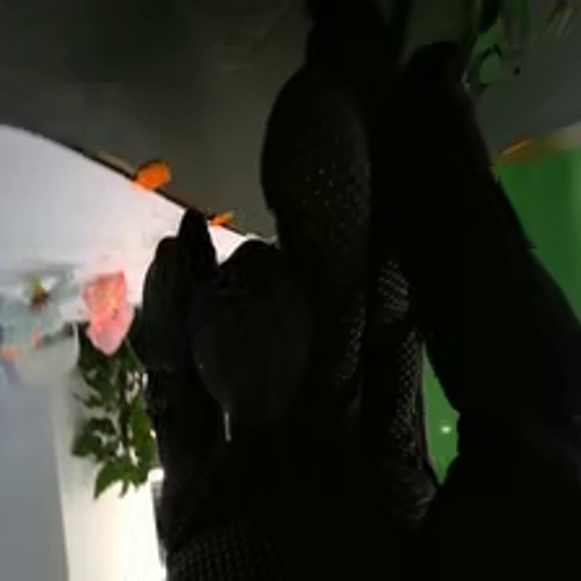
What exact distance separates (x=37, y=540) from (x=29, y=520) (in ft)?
0.410

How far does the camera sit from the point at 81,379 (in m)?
2.882

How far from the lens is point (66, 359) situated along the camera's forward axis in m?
2.538

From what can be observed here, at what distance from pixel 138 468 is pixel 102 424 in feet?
1.439

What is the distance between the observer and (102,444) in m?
2.915

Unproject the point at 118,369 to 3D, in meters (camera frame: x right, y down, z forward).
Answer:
(-1.729, 0.450, 2.871)

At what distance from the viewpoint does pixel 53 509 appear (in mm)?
2589

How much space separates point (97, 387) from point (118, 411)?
0.233 metres

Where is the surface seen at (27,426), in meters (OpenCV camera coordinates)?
(-2.374, 0.694, 2.593)

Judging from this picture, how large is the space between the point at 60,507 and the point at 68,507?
71 millimetres

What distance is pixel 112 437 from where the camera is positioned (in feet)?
9.551

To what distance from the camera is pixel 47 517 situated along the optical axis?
2.588 metres

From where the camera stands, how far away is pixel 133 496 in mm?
3328

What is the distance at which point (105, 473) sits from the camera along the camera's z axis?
9.327 feet

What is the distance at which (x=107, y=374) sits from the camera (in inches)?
112.59

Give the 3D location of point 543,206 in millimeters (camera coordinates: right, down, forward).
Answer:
(1002, -186, 1164)
